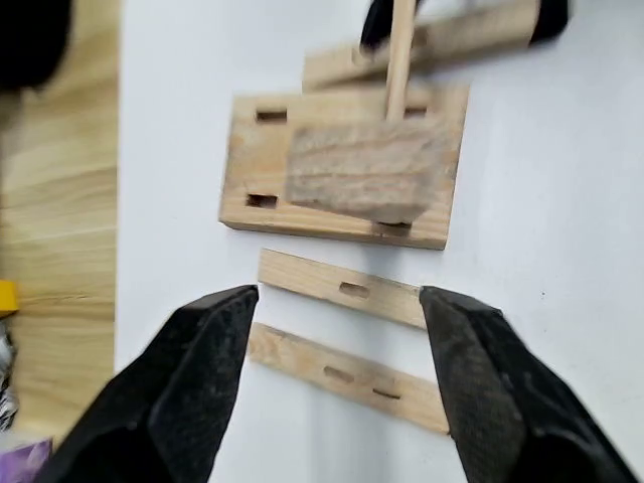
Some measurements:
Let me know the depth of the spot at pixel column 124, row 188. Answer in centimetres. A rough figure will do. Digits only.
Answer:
38
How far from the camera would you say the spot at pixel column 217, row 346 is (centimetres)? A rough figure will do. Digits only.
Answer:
7
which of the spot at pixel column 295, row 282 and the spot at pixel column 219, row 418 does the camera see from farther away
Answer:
spot at pixel column 295, row 282
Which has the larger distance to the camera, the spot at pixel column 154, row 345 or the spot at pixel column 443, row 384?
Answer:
spot at pixel column 443, row 384
